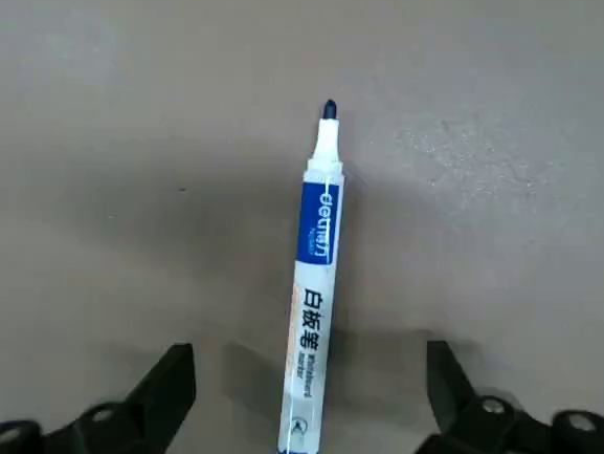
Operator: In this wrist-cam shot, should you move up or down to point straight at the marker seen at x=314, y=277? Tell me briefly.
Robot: Direction: up.
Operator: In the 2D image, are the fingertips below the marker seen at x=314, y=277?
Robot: Yes.
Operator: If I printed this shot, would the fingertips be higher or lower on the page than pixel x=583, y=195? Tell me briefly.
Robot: In the shot, the fingertips appear lower than pixel x=583, y=195.
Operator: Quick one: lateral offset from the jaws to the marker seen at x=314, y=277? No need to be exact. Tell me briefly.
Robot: Just about 1 mm to the right.
